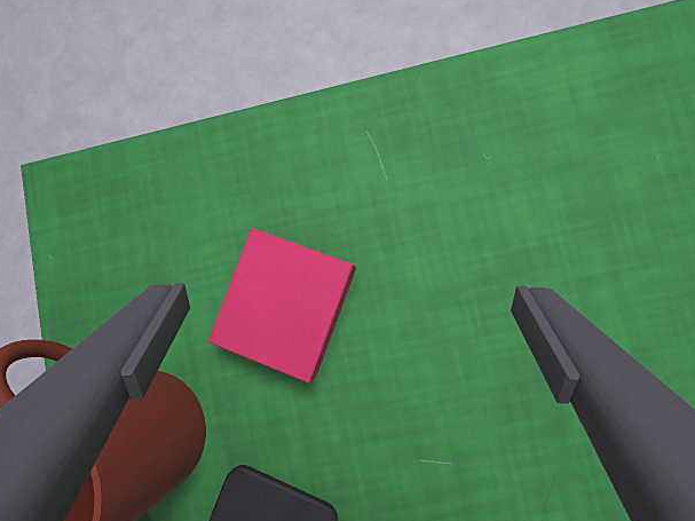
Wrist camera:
(1) Check whether the distance from the camera to point x=85, y=135 is below 70 centimetres. True or false?
Solution: False.
(2) Need depth of the mug @ x=132, y=452 from the camera. In centimeters, please. Digits only.
Solution: 20.4
(3) Estimate the distance between the camera and point x=330, y=300. In centimeters, please. Digits only.
Solution: 25.2
